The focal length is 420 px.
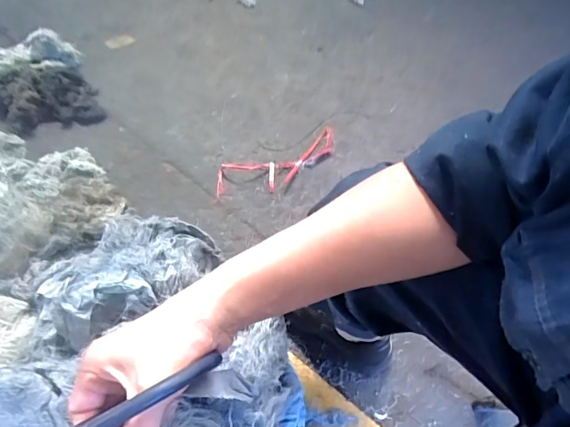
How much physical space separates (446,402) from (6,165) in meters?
0.964

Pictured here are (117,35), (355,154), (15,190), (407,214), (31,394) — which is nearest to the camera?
(407,214)

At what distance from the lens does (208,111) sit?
3.788 feet

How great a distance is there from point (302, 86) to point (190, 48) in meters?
0.397

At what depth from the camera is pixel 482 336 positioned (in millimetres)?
357

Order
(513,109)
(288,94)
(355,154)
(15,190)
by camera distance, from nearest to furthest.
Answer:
(513,109) < (15,190) < (355,154) < (288,94)

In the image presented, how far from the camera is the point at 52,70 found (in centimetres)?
118.4

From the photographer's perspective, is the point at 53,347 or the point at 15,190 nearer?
the point at 53,347

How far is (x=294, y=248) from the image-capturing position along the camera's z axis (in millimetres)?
300

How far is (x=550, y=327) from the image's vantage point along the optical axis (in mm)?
230

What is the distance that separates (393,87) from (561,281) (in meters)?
1.025

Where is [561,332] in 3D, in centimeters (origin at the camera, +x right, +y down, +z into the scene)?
(14.6, 6.3, 22.4)

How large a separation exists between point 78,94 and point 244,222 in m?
0.627

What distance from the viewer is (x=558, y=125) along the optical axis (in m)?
0.232

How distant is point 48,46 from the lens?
1.227 metres

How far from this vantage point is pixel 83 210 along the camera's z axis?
90.1 cm

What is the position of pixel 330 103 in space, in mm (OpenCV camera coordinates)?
(122, -293, 1132)

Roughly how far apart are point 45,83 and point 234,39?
543 mm

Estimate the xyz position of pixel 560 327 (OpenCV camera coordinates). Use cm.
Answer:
(14.6, 6.0, 22.4)

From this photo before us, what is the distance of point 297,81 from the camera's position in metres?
1.211

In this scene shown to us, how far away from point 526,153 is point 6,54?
140.0 cm

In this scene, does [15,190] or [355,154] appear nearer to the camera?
[15,190]

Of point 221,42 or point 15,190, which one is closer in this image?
point 15,190
